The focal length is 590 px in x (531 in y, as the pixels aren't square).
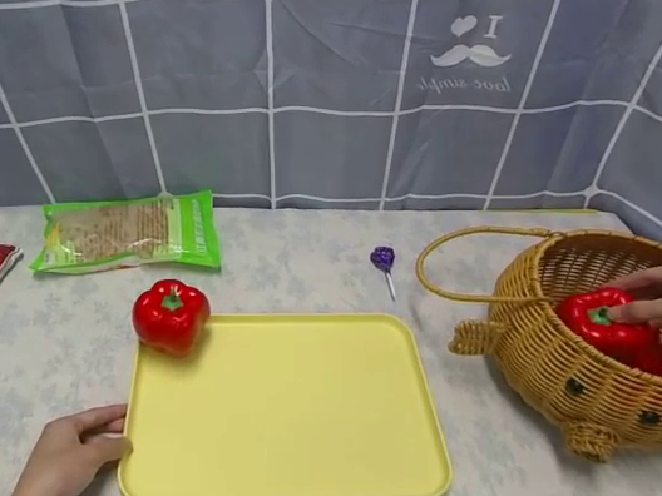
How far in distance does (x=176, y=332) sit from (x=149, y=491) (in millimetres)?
154

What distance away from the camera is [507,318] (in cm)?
62.3

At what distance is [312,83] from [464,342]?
1.185 feet

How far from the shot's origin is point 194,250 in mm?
730

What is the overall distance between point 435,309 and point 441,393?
12.3 cm

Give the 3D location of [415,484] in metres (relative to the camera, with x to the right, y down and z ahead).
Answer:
(0.073, 0.236, 0.585)

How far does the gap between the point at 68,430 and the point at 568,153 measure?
0.714 metres

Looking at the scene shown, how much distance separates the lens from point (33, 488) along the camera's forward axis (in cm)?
46.2

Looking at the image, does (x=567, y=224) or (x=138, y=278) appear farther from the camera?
(x=567, y=224)

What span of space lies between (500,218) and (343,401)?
0.402 meters

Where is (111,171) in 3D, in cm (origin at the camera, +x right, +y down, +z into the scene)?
(-29.2, -11.2, 75.4)

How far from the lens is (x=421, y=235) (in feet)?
2.741

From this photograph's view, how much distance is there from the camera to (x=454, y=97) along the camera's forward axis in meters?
0.732

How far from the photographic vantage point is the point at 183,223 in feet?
2.484

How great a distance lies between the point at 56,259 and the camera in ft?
2.292

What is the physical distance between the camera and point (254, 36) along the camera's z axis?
63.3 cm

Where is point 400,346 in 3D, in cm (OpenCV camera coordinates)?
(7.4, 12.0, 69.1)

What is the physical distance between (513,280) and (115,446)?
42.3cm

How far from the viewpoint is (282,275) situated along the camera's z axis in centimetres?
75.8
